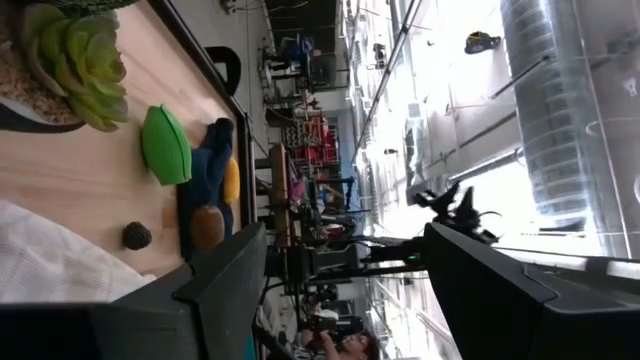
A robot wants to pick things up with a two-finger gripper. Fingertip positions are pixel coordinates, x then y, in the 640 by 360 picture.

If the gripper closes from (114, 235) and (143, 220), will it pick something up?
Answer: Yes

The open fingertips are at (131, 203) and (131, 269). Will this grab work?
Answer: Yes

